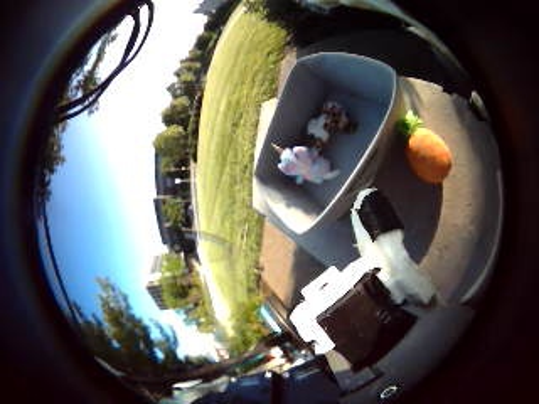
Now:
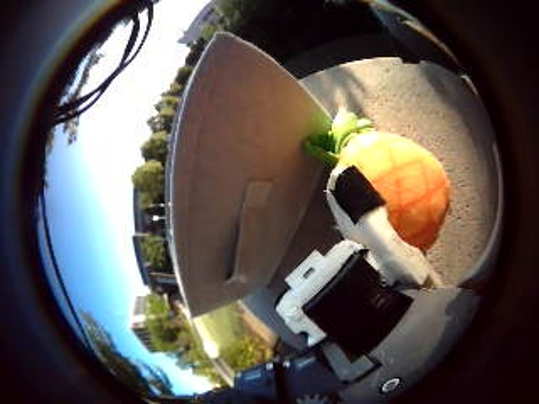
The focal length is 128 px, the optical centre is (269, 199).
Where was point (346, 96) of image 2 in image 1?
[405, 100]
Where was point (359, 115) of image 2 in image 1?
[412, 114]
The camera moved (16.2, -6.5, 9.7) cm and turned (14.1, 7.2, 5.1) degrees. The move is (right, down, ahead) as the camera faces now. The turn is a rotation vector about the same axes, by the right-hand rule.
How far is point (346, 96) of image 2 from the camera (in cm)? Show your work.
Same point in image 1: (405, 100)
Lens distortion: too large to triangulate
Depth: about 12.6 cm
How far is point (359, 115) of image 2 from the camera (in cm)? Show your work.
Same point in image 1: (412, 114)
Lens distortion: too large to triangulate
Depth: about 11.9 cm
